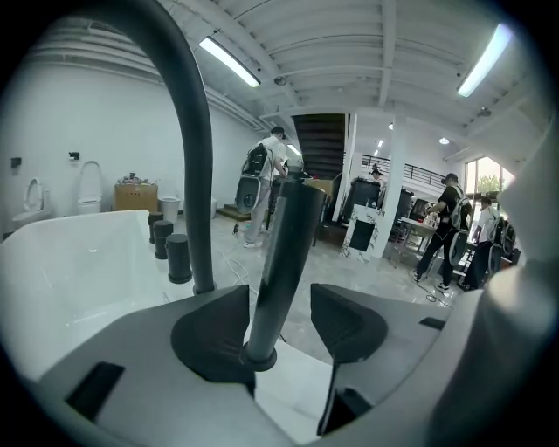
(1) Please verify whether the lens is less than 2.9 m from the spot at (x=322, y=146).
Solution: No
(2) How far off is the spot at (x=229, y=146) from whoever took this picture? Round it. Answer in a sentence.
Solution: The camera's distance to the spot at (x=229, y=146) comes out to 3.7 m.
(3) Please determine whether the spot at (x=269, y=120) is closer to the camera than the spot at (x=276, y=131).
Solution: No
(4) I want to know how far the spot at (x=367, y=236) is from the camera. Round it. Answer in a sentence.
Solution: The camera's distance to the spot at (x=367, y=236) comes out to 2.1 m.
